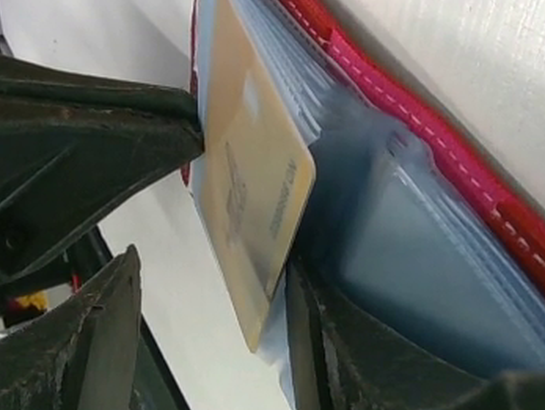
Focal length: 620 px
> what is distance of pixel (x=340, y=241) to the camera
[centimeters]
approximately 12.8 centimeters
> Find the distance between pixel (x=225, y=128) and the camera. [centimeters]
approximately 15.2 centimeters
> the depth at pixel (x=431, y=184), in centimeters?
approximately 10.1 centimeters
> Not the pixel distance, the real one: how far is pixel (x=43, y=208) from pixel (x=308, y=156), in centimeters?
approximately 11.0 centimeters
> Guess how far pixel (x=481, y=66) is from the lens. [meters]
approximately 0.093 meters
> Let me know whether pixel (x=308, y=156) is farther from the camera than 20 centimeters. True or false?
false
